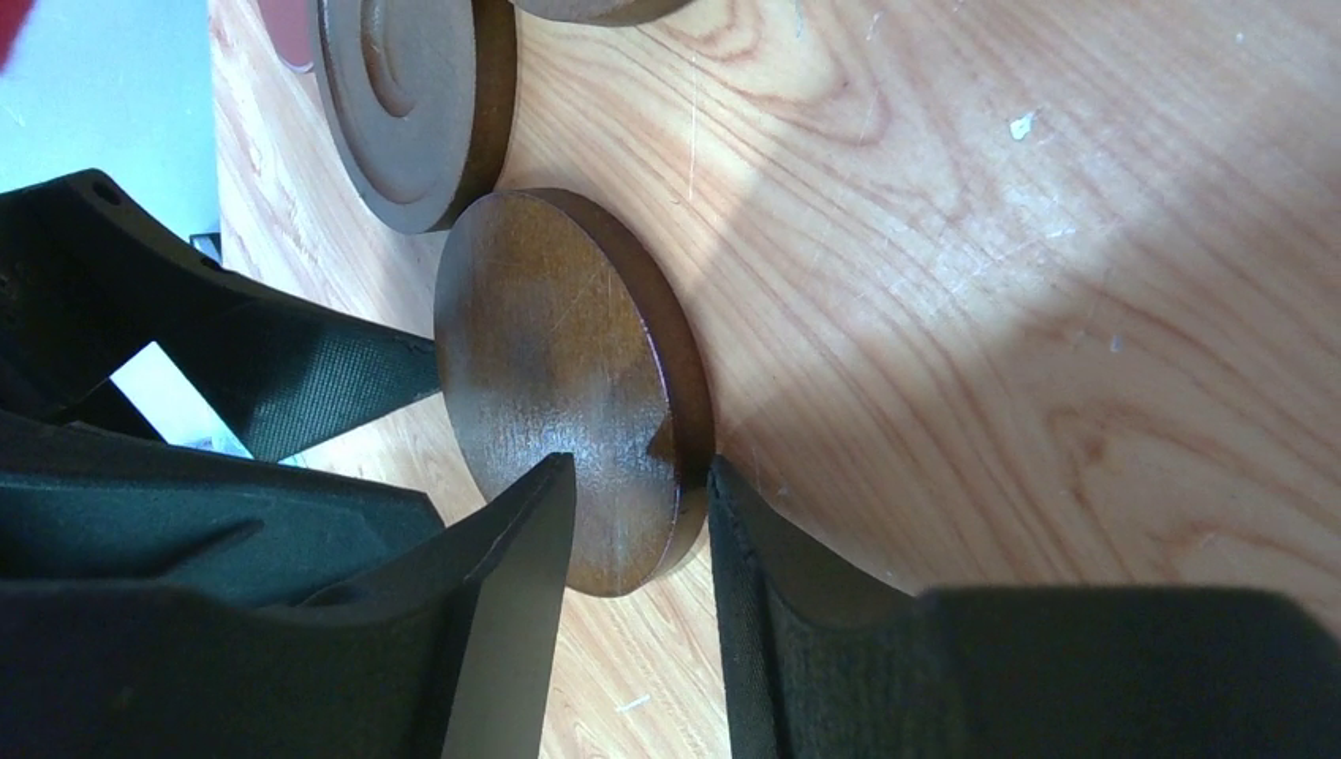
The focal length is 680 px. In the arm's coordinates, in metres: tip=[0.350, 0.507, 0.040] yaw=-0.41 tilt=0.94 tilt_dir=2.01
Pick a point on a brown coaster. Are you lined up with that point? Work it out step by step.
Brown coaster: at (570, 370)
Spot straight below the gripper: (645, 461)
Offset right in the picture ≈ -0.025 m
Offset up in the picture ≈ 0.015 m
Picture right, in the arm's axes = (cos(yaw), sin(yaw)) = (cos(-0.41), sin(-0.41)) = (0.917, -0.399)
Picture up, in the arm's axes = (-sin(yaw), cos(yaw)) = (0.399, 0.917)
Move = offset right * picture right + offset up * picture up = -0.025 * (0.917, -0.399) + 0.015 * (0.399, 0.917) = (-0.017, 0.024) m
New position = tip + move = (0.350, 0.507) + (-0.017, 0.024) = (0.333, 0.531) m
Distance to move = sqrt((-0.017)^2 + 0.024^2) = 0.029 m
Lined up (within 0.02 m)? 0.029 >= 0.02, so no
